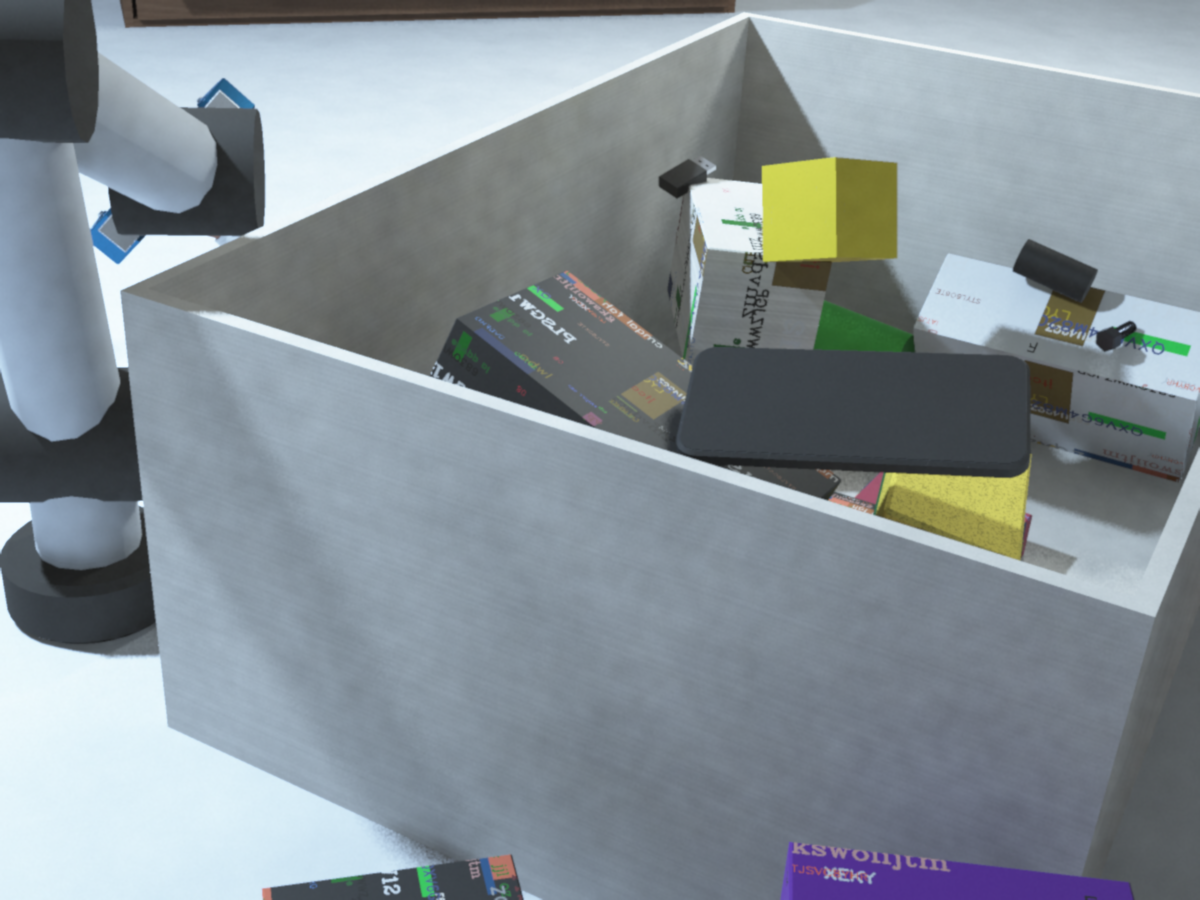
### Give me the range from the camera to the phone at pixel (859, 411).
About 64.9 cm.

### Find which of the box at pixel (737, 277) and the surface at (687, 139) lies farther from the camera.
The surface at (687, 139).

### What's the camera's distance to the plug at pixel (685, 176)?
About 92.9 cm.

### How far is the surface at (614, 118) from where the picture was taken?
About 91.7 cm.

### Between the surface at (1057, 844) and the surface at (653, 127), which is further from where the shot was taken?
The surface at (653, 127).

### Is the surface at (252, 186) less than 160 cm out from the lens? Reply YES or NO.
YES.

